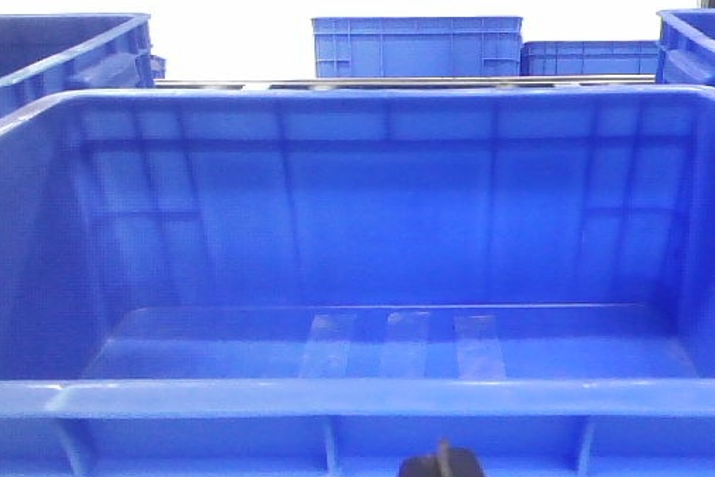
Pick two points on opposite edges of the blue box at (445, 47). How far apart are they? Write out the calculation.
Physical size ≈ 40.9 cm
Edge pixels: (315, 47), (519, 47)
Size in pixels = 519 − 315 = 204 px
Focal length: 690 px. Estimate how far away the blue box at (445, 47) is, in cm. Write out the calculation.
Depth = focal length × physical size / size in pixels = 690 × 40.9 / 204 = 138.3 cm
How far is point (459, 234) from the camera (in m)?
0.490
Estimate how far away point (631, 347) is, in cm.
47.8
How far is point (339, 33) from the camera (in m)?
1.386
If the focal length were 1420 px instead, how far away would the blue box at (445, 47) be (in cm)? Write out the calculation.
Depth = focal length × physical size / size in pixels = 1420 × 40.9 / 204 = 284.7 cm
